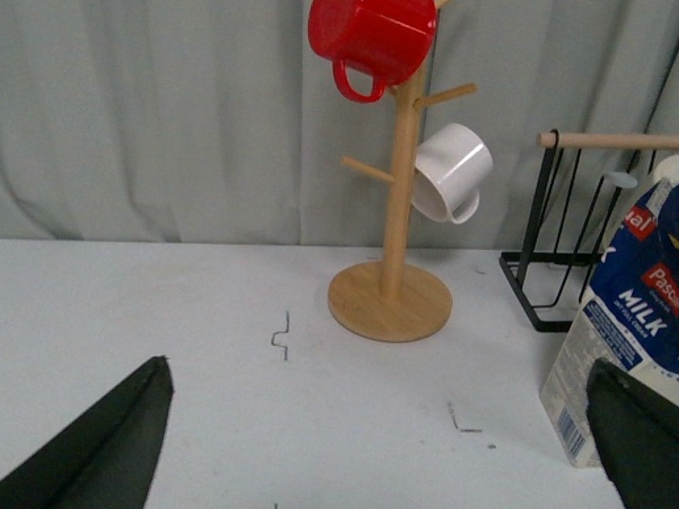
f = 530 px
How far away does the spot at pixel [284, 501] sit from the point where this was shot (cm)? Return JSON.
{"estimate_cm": 35.4}
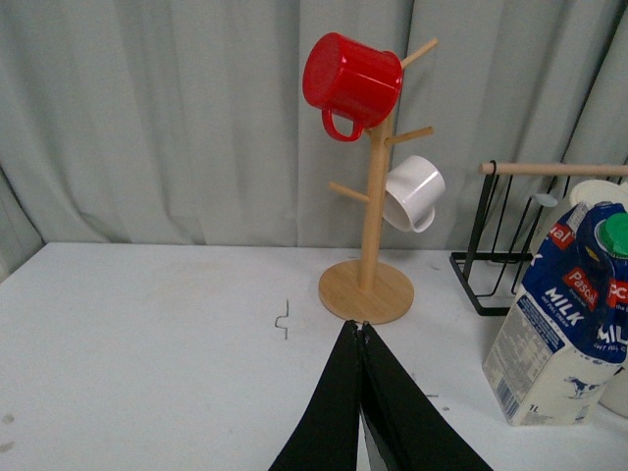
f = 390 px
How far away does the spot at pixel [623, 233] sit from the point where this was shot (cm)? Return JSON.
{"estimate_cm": 27.0}
